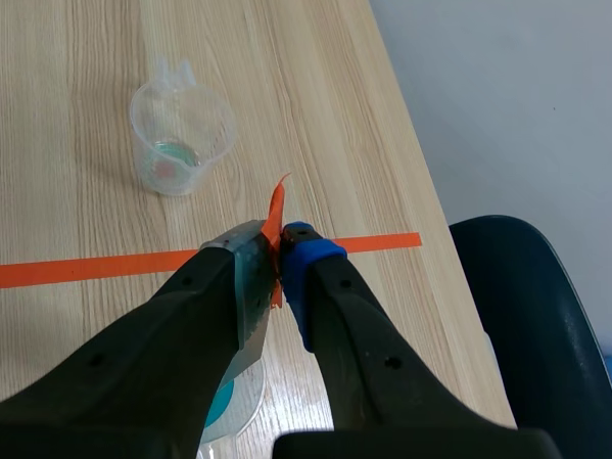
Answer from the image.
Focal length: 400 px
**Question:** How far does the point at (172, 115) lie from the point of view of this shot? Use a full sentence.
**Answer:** The estimated depth of the point at (172, 115) from the camera is 45.8 cm.

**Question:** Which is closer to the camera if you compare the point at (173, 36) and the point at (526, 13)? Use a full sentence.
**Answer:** Of the point at (173, 36) and the point at (526, 13), the shallower in depth is the point at (173, 36).

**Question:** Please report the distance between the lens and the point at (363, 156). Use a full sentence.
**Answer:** Relative to the camera, the point at (363, 156) sits at a depth of 56.9 cm.

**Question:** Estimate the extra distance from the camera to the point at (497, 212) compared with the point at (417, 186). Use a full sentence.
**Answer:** The range offset of the point at (497, 212) beyond the point at (417, 186) is 61.4 cm.

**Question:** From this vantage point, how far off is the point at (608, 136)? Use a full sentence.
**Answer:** In camera coordinates, the point at (608, 136) has a depth of 87.7 cm.

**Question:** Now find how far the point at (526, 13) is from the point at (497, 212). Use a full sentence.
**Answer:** The segment joining the point at (497, 212) and the point at (526, 13) has a length of 59.6 cm.

